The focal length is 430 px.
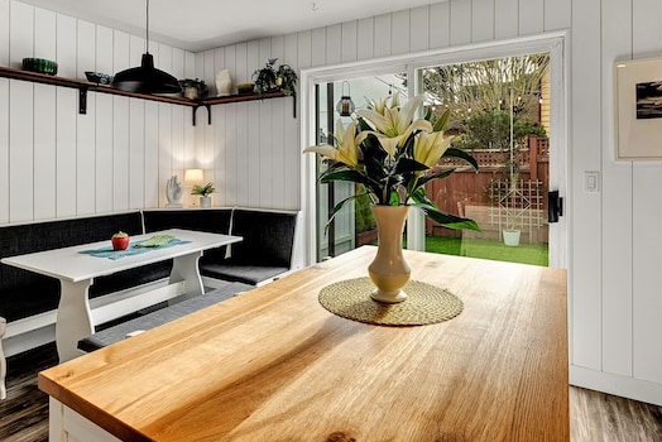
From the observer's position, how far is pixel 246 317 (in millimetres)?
1085

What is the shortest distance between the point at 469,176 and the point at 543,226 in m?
0.59

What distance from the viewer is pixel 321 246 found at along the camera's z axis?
3766mm

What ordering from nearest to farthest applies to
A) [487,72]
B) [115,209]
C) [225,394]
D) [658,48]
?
1. [225,394]
2. [658,48]
3. [487,72]
4. [115,209]

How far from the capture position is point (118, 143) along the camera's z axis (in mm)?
3602

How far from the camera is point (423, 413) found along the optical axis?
25.9 inches

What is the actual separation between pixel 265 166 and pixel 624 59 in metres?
2.68

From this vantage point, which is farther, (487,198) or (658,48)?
(487,198)

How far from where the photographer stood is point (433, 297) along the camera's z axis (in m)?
1.23

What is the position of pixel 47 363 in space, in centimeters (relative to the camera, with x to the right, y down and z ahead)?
(-190, 95, 285)

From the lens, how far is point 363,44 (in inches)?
130

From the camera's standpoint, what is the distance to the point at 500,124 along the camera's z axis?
9.48 feet

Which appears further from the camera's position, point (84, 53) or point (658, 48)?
point (84, 53)

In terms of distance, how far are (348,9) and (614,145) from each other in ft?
6.38

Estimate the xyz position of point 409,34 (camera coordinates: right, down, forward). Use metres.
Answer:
(0.56, -1.33, 3.11)

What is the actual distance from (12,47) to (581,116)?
3712 mm

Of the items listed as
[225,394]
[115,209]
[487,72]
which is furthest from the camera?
[115,209]

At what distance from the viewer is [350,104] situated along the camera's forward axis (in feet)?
11.8

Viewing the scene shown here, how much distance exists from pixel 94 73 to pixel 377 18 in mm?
2155

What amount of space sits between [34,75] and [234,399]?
3097mm

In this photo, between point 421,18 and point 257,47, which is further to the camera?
point 257,47

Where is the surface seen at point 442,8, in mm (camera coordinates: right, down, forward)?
(762, -1453, 2979)

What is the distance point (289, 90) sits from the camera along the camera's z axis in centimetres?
355
